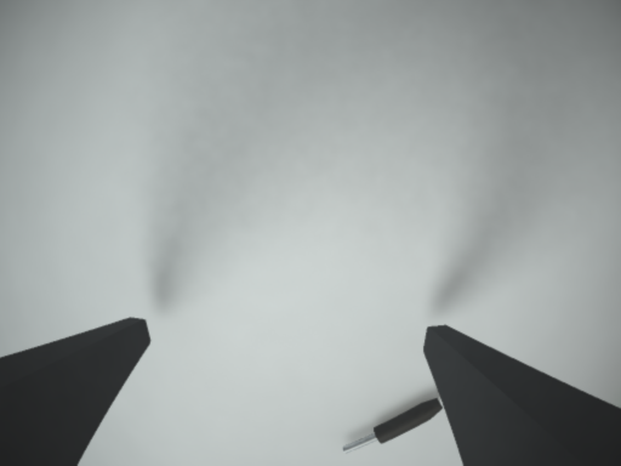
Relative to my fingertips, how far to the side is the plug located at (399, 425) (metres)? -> From here, 0.049m right.
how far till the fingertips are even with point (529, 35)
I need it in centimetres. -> Point (529, 35) is 1.1cm ahead.
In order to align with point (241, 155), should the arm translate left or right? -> Left!
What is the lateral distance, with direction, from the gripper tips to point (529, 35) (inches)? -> Should be 4.1in right.
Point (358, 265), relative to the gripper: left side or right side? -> Right, no doubt.
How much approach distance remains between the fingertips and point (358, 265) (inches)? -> That'd be 0.4in.
